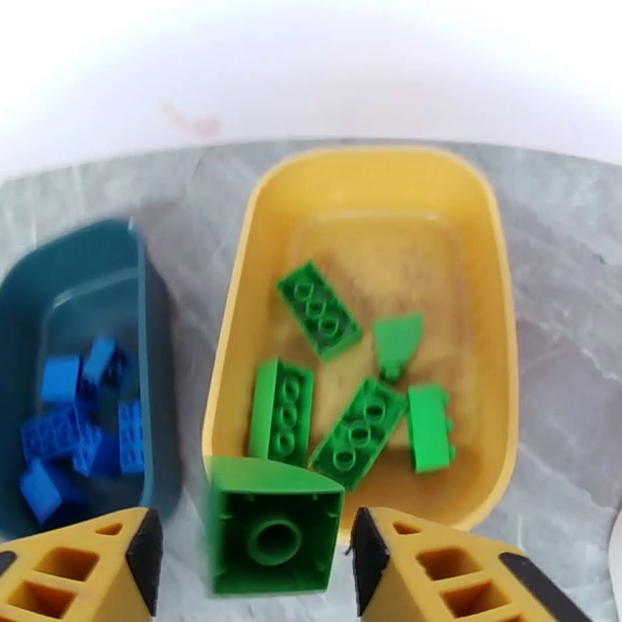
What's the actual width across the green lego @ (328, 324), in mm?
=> roughly 30 mm
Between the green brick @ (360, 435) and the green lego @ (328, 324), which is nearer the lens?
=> the green brick
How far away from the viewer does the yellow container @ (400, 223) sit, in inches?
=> roughly 12.3 in
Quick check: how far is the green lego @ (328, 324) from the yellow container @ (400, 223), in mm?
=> roughly 104 mm
